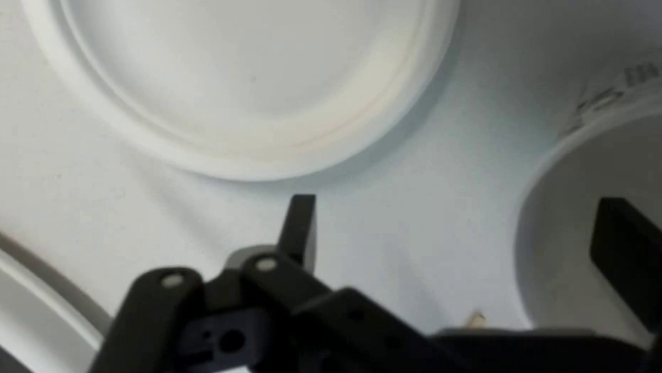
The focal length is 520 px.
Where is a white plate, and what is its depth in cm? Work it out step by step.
Location: (243, 21)
Edges: (38, 41), (448, 41)
Apparent span = 448 − 38 = 410 px
True span ≈ 14.8 cm
Distance = focal length × true span / apparent span = 520 × 14.8 / 410 = 18.8 cm
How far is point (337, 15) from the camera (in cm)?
20.0
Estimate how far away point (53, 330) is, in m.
0.21
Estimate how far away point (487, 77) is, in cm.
21.6
